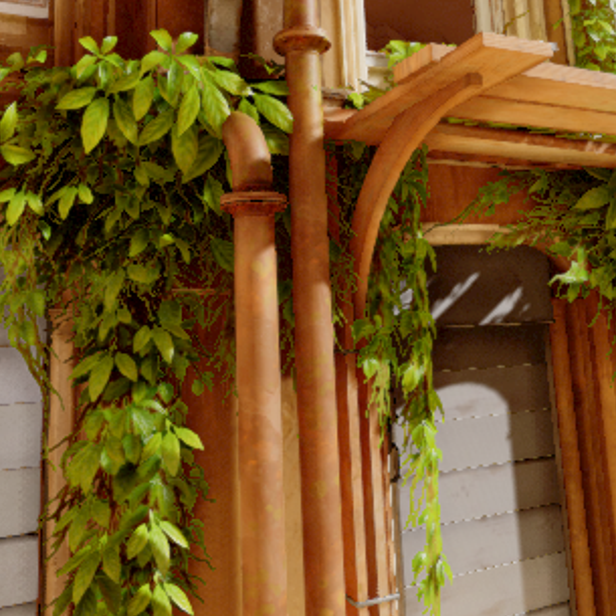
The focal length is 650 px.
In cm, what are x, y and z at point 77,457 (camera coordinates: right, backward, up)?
(-91, -262, -57)

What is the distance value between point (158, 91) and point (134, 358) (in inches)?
43.8

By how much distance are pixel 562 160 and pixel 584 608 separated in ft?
8.63

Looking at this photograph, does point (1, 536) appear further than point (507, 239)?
No

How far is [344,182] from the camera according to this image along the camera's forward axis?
10.0 feet

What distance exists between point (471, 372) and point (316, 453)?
164 cm

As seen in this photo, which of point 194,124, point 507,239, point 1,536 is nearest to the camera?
point 194,124

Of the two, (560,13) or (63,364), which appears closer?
(63,364)

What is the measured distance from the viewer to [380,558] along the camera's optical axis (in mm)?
3104

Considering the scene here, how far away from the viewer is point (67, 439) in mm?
2679

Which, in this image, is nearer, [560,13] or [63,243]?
[63,243]

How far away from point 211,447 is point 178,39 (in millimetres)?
1708

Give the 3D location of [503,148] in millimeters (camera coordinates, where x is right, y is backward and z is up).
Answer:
(1051, -3412, 872)

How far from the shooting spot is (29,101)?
2.57 m

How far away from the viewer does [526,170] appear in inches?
154

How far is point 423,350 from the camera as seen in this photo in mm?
3199

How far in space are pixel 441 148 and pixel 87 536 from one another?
2440mm

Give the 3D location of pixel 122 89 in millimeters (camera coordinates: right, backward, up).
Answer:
(-763, -2533, 901)

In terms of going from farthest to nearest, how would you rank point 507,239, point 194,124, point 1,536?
point 507,239, point 1,536, point 194,124

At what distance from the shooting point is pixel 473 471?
12.9 feet

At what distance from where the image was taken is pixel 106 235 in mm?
2685

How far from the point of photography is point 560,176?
13.1 ft

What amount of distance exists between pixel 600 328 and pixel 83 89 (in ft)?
10.9
